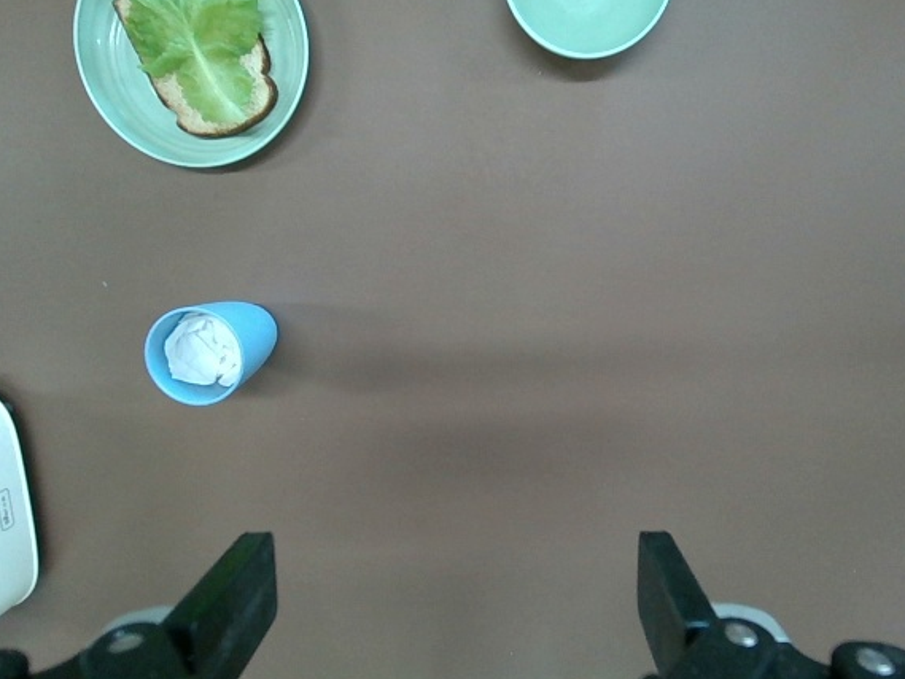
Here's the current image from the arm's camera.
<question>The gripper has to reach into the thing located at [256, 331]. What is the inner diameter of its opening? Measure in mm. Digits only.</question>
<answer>72</answer>
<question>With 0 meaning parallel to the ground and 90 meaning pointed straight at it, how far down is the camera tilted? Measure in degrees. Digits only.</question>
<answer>77</answer>
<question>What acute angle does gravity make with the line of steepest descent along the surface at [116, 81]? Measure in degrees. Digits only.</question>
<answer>73</answer>
